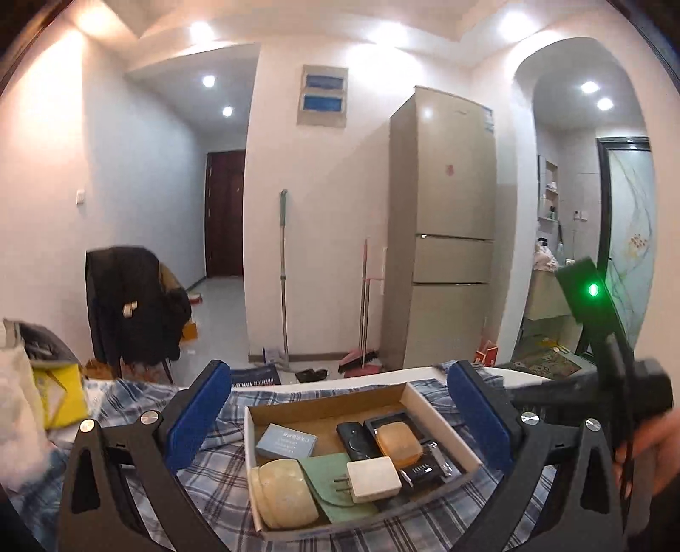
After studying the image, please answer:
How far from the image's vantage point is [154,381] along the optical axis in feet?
4.246

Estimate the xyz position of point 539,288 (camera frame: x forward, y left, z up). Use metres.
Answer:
(1.533, -1.488, -0.014)

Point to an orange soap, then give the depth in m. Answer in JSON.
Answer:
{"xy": [399, 442], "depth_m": 0.259}

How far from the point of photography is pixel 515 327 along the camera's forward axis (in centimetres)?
158.6

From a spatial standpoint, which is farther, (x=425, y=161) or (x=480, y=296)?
(x=480, y=296)

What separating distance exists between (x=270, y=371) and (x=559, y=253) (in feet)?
9.168

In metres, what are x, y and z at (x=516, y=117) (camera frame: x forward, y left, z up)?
(1.183, -1.198, 1.146)

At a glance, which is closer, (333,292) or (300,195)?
(300,195)

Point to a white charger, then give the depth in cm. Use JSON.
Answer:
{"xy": [374, 480], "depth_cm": 20.7}

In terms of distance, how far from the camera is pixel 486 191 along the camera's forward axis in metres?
1.216

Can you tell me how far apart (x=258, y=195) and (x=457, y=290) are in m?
1.327

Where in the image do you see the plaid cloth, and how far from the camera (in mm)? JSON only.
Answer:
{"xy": [212, 492], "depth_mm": 193}

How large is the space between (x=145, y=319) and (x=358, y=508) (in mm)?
1353

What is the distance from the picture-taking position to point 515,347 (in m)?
1.990

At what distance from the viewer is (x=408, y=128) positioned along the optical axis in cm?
120.3

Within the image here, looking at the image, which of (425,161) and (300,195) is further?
(300,195)

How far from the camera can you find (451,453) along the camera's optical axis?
256 mm

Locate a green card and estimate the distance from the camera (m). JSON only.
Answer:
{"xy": [335, 488], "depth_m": 0.214}

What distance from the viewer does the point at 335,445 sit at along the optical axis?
11.53 inches

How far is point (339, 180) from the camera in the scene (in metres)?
1.576

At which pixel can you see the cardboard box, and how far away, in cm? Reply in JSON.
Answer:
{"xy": [442, 420], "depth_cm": 28.8}

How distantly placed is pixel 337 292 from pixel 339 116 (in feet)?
3.939

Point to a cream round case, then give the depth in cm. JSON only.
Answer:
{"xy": [282, 492], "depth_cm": 16.1}
